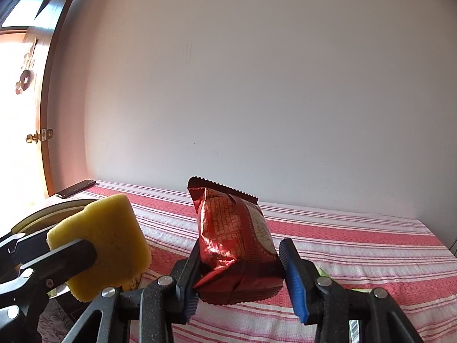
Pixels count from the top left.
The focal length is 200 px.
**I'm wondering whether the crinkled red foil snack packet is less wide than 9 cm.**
Yes

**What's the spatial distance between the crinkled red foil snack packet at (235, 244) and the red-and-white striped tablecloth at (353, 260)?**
28.1 cm

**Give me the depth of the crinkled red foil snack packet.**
9.1 cm

